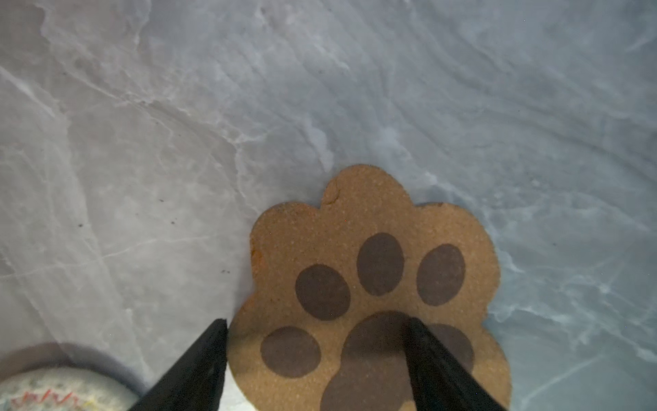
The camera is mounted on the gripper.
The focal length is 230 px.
- does the spot at [399, 210] sit further than 2.3 inches away from the lens
(A) No
(B) Yes
- (B) Yes
- What's the z-distance of the spot at [427, 85] from the camera?
(A) 19.8 inches
(B) 43.4 inches
(C) 4.1 inches
(D) 9.0 inches
- (C) 4.1 inches
- Depth estimate for the spot at [419, 144], please.
(A) 4.1 inches
(B) 8.3 inches
(C) 2.0 inches
(D) 16.9 inches
- (A) 4.1 inches
